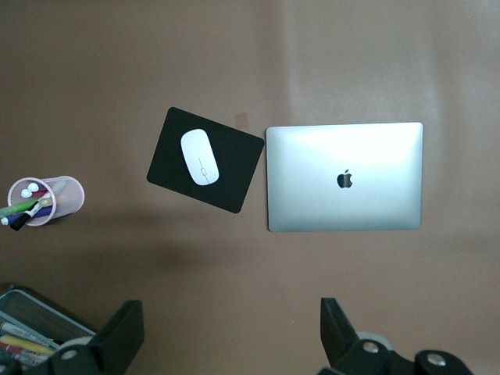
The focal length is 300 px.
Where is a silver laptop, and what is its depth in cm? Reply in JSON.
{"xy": [339, 177], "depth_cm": 59.9}
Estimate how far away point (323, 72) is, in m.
0.586
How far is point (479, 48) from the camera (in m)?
0.563
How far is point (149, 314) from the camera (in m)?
0.661
